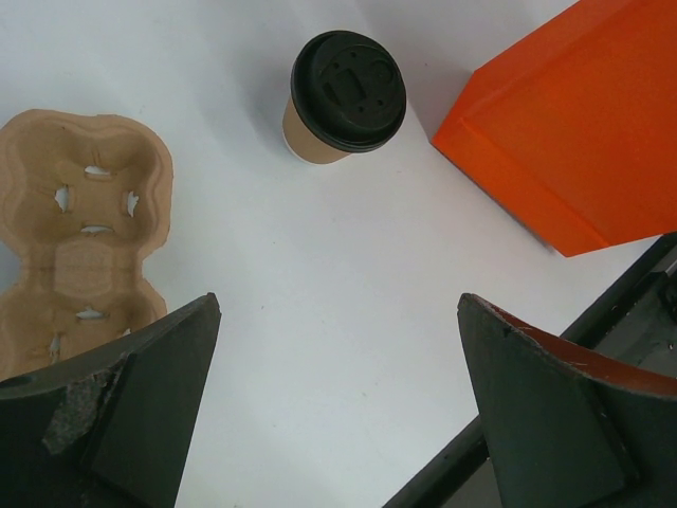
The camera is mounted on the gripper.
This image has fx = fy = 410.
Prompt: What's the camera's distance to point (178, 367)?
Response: Depth: 11.5 centimeters.

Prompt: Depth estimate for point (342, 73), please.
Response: I'd say 28.5 centimeters.

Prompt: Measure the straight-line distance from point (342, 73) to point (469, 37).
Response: Just about 25.7 centimeters.

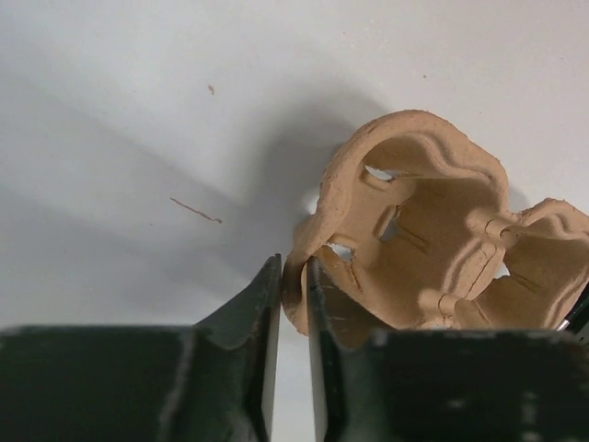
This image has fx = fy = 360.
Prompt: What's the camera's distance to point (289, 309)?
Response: Depth: 14.7 centimeters.

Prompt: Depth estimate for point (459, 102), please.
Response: I'd say 18.7 centimeters.

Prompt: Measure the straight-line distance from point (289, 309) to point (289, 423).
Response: Just about 14.1 centimeters.

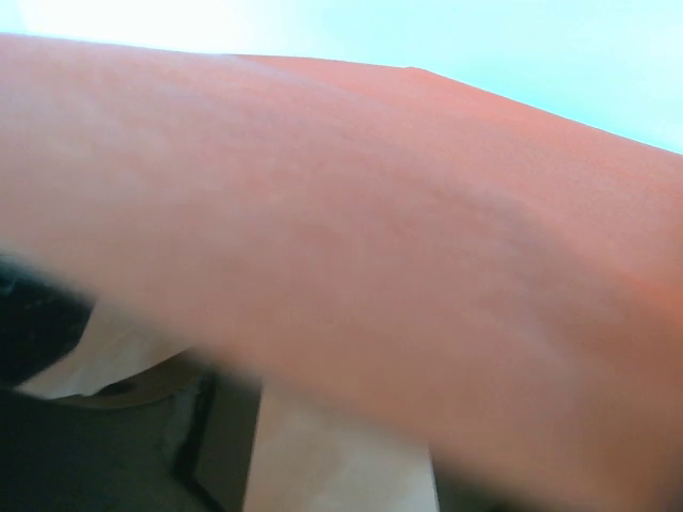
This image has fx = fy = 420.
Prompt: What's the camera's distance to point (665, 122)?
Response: Depth: 22.2 centimeters.

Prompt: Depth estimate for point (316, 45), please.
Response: I'd say 31.1 centimeters.

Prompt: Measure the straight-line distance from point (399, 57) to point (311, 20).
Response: Just about 7.6 centimeters.

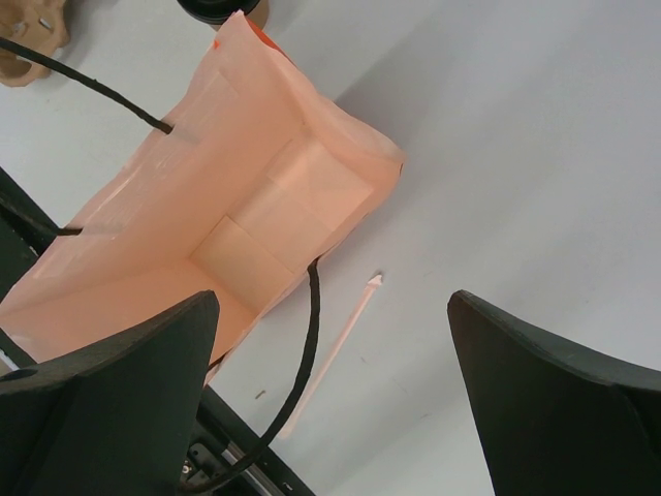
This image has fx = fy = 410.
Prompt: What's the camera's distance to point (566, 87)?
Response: Depth: 44.3 centimeters.

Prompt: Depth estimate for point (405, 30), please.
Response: I'd say 44.2 centimeters.

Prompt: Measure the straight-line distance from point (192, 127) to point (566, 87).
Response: Just about 41.4 centimeters.

